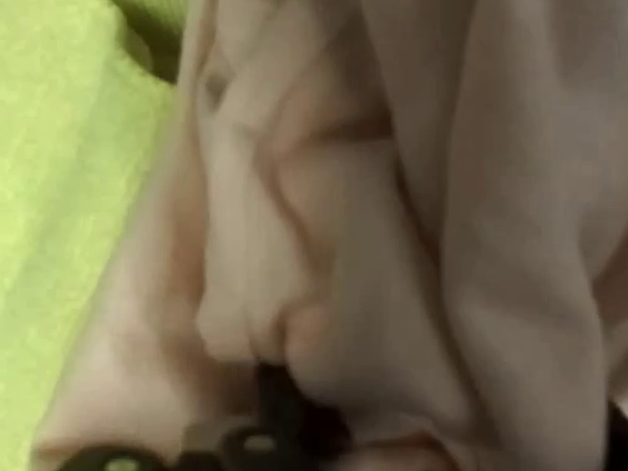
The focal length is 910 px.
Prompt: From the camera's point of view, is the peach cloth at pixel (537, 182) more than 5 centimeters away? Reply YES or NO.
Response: YES

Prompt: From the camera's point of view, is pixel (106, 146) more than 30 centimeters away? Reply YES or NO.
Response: NO

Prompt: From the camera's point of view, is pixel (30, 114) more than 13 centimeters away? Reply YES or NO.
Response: YES

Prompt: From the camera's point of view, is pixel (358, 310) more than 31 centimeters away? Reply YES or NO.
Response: NO

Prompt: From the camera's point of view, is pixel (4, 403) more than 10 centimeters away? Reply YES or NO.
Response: YES

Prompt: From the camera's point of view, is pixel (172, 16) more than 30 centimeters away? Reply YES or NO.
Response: NO

